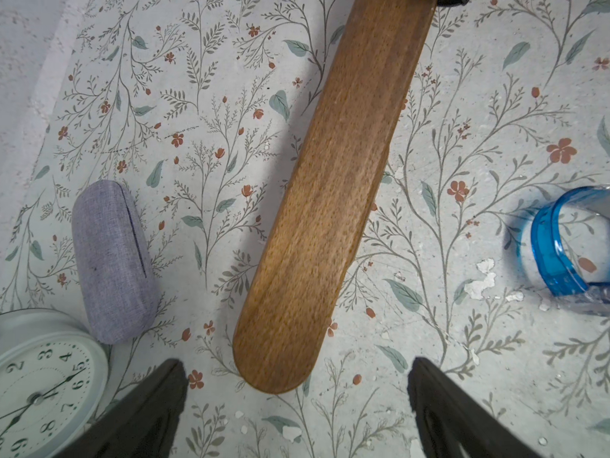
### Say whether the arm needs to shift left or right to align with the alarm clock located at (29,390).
left

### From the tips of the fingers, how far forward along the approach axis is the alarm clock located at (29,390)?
57 millimeters

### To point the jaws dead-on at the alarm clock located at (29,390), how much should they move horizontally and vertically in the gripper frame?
left: 205 millimeters, down: 101 millimeters

